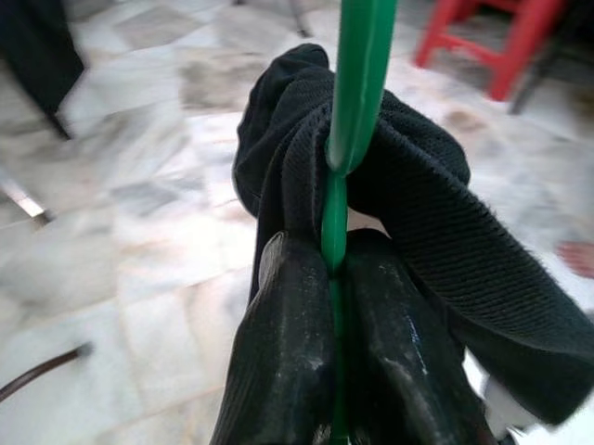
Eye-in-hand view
> How far into the scene is the spot at x=350, y=269, counting from the camera?
74 millimetres.
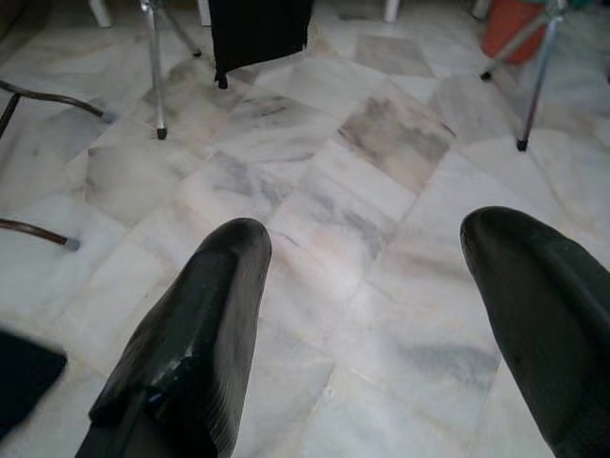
> How far into the scene is the spot at x=61, y=174, counting from the camera?
1044 millimetres.
